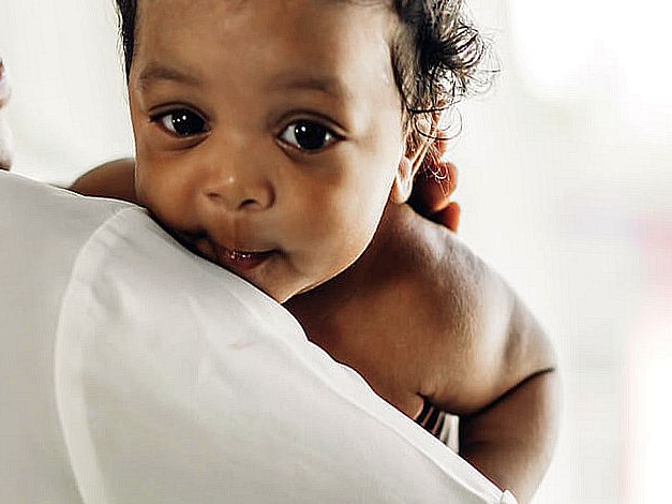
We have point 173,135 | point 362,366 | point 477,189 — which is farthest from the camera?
point 477,189

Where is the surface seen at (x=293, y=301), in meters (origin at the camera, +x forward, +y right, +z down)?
(0.80, -0.03, 0.03)

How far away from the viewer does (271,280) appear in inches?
27.3

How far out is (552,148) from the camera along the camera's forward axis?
1438 mm

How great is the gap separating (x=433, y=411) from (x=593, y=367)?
759mm

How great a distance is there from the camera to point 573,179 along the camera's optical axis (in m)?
1.49

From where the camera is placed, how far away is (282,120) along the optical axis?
65cm

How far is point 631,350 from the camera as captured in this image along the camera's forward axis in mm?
1620

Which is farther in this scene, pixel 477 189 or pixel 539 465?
pixel 477 189

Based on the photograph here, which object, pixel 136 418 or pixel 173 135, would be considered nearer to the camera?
pixel 136 418

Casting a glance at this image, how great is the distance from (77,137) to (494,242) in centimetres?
50

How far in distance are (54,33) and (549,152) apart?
0.55m

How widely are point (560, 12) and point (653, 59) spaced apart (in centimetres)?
14

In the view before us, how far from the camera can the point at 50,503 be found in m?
0.56

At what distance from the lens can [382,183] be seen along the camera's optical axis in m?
0.70

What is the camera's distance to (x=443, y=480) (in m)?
0.60

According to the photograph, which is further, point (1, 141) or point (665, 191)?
point (665, 191)

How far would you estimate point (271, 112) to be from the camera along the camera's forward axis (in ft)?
2.13

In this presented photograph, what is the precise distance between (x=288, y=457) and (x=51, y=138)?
0.68 metres

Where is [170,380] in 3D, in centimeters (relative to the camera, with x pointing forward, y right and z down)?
(56, -7, 5)

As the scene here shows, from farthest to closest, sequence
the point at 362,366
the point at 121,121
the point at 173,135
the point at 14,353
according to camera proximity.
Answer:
the point at 121,121
the point at 362,366
the point at 173,135
the point at 14,353

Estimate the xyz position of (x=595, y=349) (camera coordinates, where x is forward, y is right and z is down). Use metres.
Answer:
(1.59, 0.29, 0.11)

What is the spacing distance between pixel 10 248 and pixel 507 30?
0.84 m
